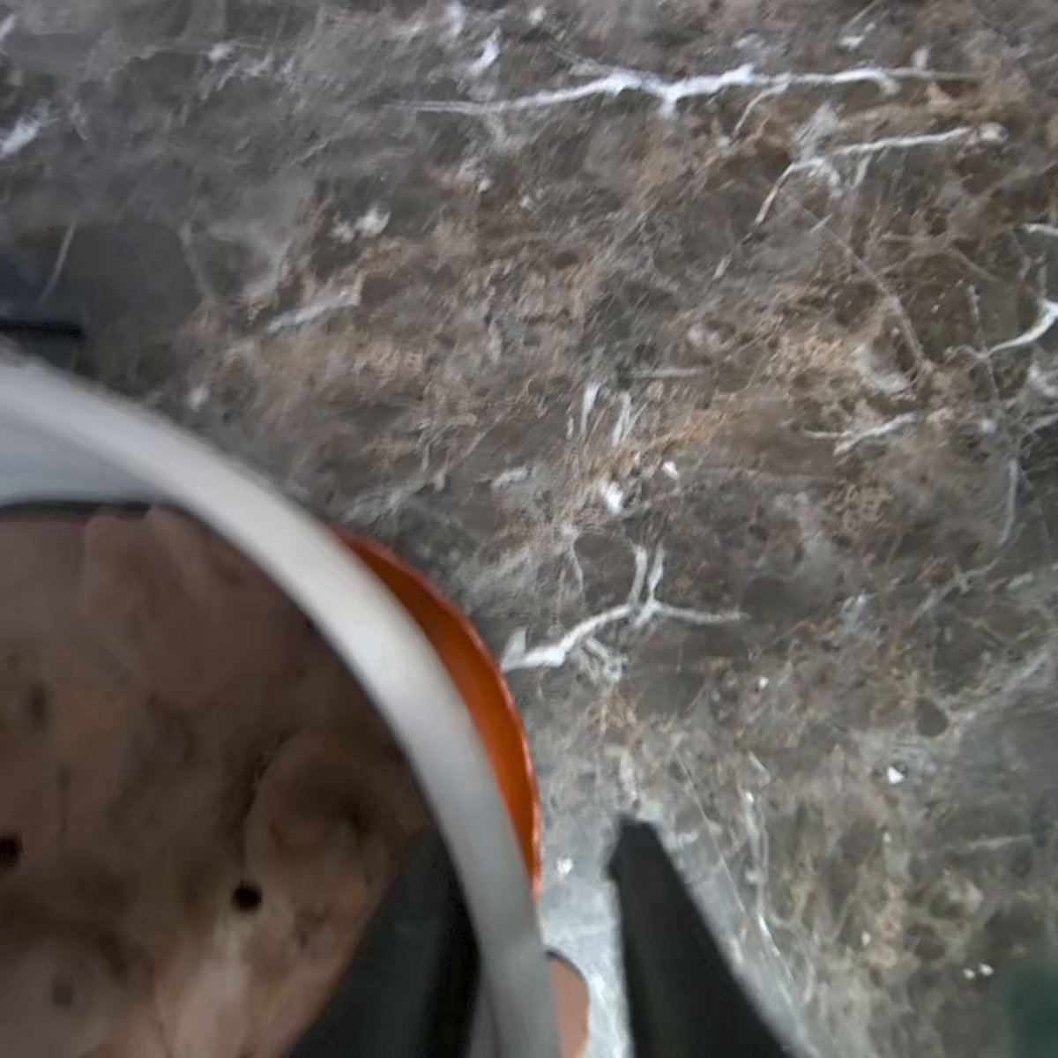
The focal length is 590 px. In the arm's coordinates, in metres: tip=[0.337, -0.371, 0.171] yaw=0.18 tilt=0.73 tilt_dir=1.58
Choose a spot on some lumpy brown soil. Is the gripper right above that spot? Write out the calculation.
Lumpy brown soil: at (53, 762)
Going straight down, the gripper lands at: (536, 848)
Gap right in the picture ≈ -0.095 m
Gap up in the picture ≈ 0.009 m
Picture right, in the arm's axes = (cos(yaw), sin(yaw)) = (cos(0.18), sin(0.18)) = (0.984, 0.179)
Picture up, in the arm's axes = (-sin(yaw), cos(yaw)) = (-0.179, 0.984)
Move = gap right * picture right + gap up * picture up = -0.095 * (0.984, 0.179) + 0.009 * (-0.179, 0.984) = (-0.095, -0.008) m
Target = tip + move = (0.337, -0.371) + (-0.095, -0.008) = (0.242, -0.379) m
Length of the move = sqrt((-0.095)^2 + (-0.008)^2) = 0.095 m
Lined up (within 0.02 m)? 0.095 >= 0.02, so no
